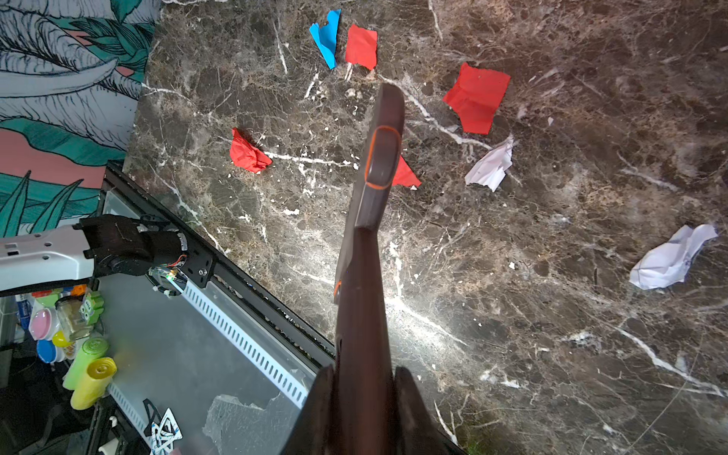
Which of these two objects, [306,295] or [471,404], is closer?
[471,404]

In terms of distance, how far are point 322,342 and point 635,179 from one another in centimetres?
43.0

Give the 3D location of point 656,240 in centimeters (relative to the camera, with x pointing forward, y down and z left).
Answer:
(25.6, 0.4, -29.7)

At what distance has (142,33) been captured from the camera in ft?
1.87

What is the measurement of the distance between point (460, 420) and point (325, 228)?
1.010ft

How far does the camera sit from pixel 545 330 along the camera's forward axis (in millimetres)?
294

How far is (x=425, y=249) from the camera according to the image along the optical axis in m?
0.34

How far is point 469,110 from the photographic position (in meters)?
0.31

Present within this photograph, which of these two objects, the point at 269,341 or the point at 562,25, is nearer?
the point at 562,25

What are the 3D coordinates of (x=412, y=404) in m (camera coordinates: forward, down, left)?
(0.070, 0.043, -0.014)

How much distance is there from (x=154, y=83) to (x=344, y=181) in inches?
19.51

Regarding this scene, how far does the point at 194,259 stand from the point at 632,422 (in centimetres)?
67.3

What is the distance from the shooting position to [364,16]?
36.2 centimetres

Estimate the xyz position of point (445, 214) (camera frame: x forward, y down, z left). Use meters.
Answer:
(0.331, -0.027, -0.110)

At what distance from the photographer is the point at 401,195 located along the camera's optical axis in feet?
1.15

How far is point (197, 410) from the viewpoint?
0.53 m

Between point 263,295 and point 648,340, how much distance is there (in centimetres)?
50.5

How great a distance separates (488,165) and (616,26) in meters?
0.17

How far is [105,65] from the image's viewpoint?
21.43 inches

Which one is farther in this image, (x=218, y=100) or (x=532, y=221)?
(x=218, y=100)

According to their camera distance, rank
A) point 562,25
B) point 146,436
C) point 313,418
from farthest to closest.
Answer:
point 146,436, point 562,25, point 313,418

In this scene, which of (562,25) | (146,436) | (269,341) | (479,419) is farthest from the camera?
(146,436)

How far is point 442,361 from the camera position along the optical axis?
1.112 ft
